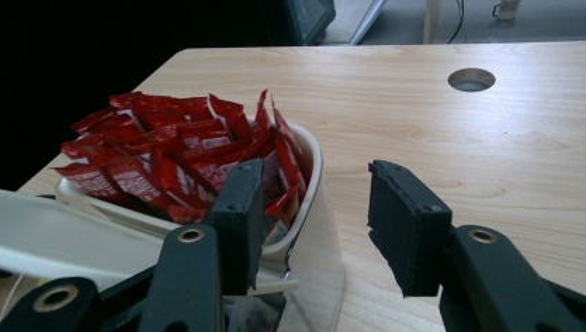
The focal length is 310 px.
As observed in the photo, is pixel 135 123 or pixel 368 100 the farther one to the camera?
pixel 368 100

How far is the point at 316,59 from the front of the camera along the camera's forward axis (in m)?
0.49

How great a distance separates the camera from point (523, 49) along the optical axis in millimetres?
378

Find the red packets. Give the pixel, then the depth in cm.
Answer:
[172, 152], 15.5 cm

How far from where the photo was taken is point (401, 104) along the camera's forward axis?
36.4 centimetres

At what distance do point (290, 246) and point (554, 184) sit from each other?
0.837ft

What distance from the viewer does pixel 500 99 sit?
33.1 cm

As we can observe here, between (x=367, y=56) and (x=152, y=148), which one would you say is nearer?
(x=152, y=148)

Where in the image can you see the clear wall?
(315, 239)

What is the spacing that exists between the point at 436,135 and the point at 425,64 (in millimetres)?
142

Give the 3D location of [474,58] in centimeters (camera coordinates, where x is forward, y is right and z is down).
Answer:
(39.2, 23.4, -13.9)

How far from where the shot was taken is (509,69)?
1.182 ft

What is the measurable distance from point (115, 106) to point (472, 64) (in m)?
0.40

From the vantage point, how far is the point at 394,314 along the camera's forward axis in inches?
8.51

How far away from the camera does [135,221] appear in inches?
5.90

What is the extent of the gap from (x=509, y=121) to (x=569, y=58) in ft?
0.43

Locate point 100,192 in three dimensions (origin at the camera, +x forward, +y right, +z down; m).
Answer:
(0.172, -0.109, 0.015)

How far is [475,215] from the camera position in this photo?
0.25 m

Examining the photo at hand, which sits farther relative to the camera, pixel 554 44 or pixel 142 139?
pixel 554 44
